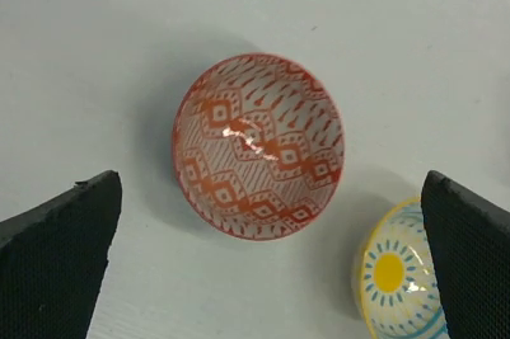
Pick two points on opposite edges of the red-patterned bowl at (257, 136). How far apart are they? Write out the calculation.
Physical span ~ 11.5 cm
Edges: (258, 53), (258, 239)
Apparent span = 239 - 53 = 186 px
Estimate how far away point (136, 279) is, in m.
0.320
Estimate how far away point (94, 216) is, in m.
0.133
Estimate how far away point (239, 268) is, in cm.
35.3
